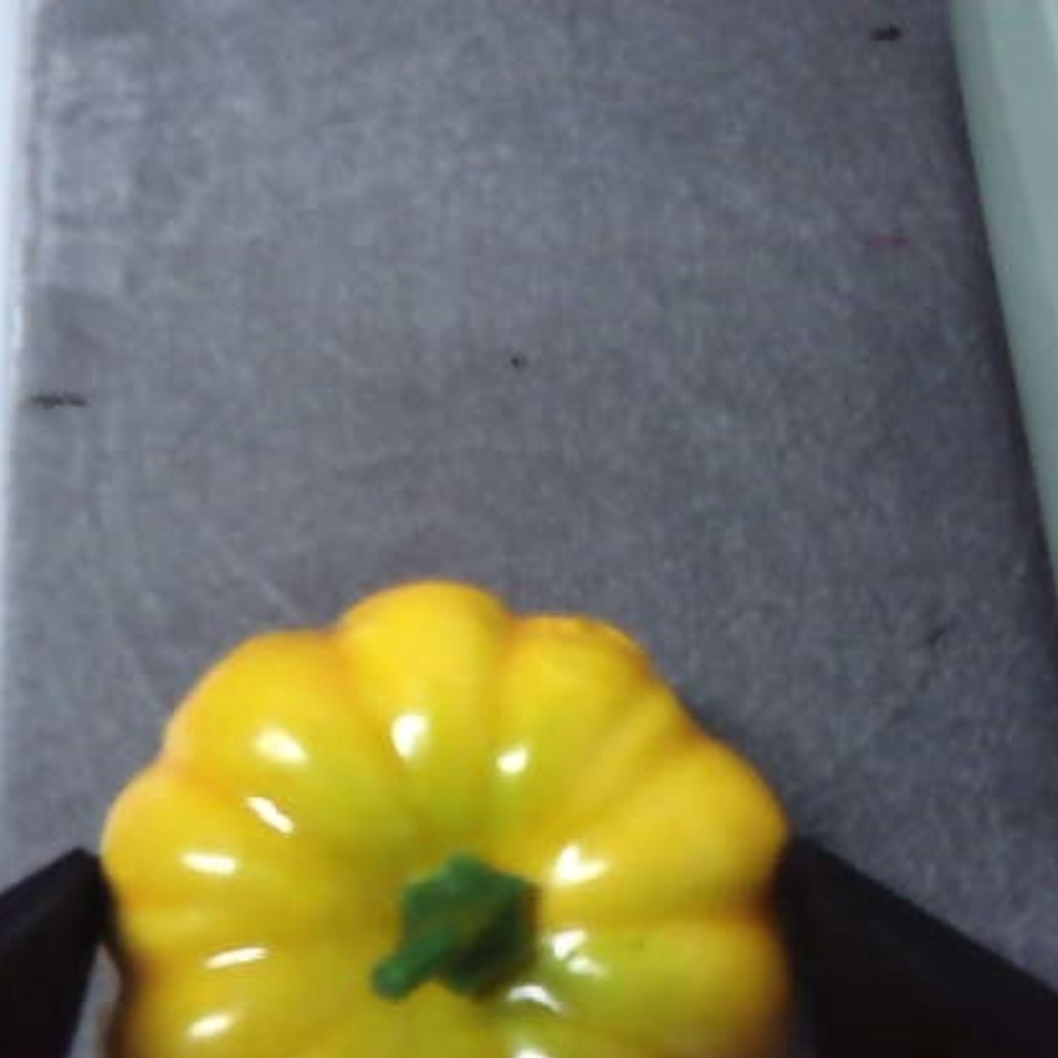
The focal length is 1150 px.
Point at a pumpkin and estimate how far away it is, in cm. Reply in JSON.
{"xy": [451, 1000], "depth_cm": 10.5}
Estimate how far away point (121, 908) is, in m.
0.113
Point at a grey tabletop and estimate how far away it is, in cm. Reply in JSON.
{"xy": [573, 384], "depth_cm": 18.8}
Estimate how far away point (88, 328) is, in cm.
19.3
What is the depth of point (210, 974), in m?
0.106
